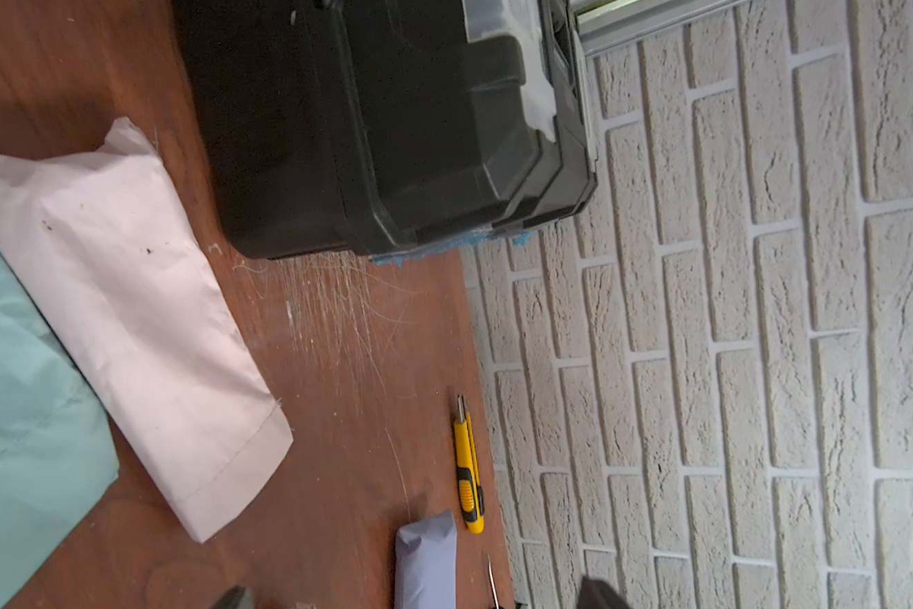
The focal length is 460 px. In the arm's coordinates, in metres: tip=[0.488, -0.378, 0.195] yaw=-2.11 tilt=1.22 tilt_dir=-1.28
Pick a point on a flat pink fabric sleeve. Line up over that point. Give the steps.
Flat pink fabric sleeve: at (114, 310)
Spot straight below the gripper: (33, 550)
Offset right in the picture ~ 0.010 m
Offset up in the picture ~ 0.089 m
Picture right, in the arm's axes = (cos(yaw), sin(yaw)) = (cos(-2.11), sin(-2.11)) = (-0.513, -0.858)
Picture up, in the arm's axes = (-sin(yaw), cos(yaw)) = (0.858, -0.513)
Move = offset right * picture right + offset up * picture up = 0.010 * (-0.513, -0.858) + 0.089 * (0.858, -0.513) = (0.071, -0.054) m
New position = tip + move = (0.488, -0.378) + (0.071, -0.054) = (0.559, -0.432) m
Length of the move = sqrt(0.071**2 + (-0.054)**2) = 0.089 m
Already lined up (within 0.02 m)? 0.089 >= 0.02, so no
